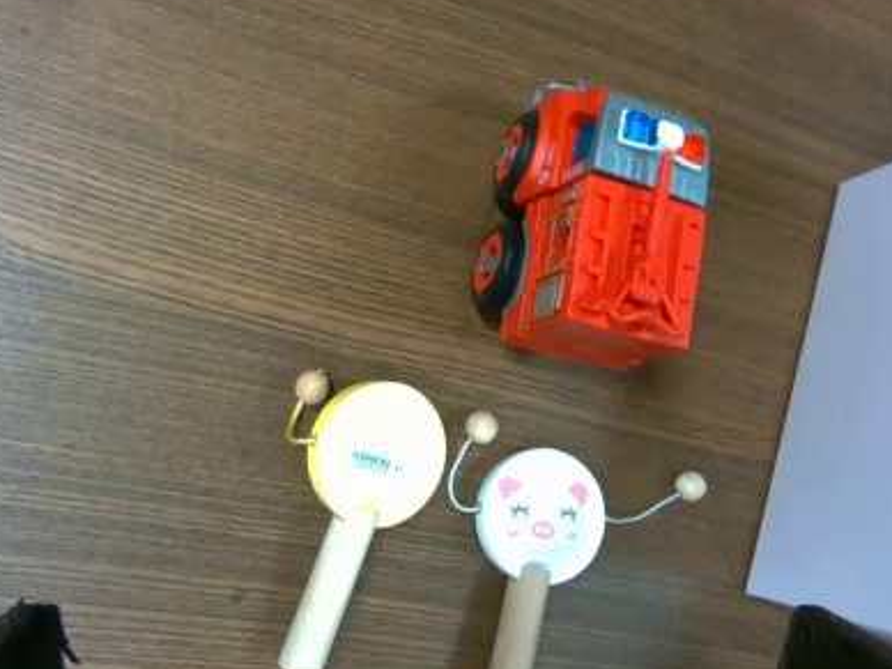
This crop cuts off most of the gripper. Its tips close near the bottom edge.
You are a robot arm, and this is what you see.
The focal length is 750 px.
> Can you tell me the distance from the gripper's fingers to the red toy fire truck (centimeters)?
About 15.3 centimetres
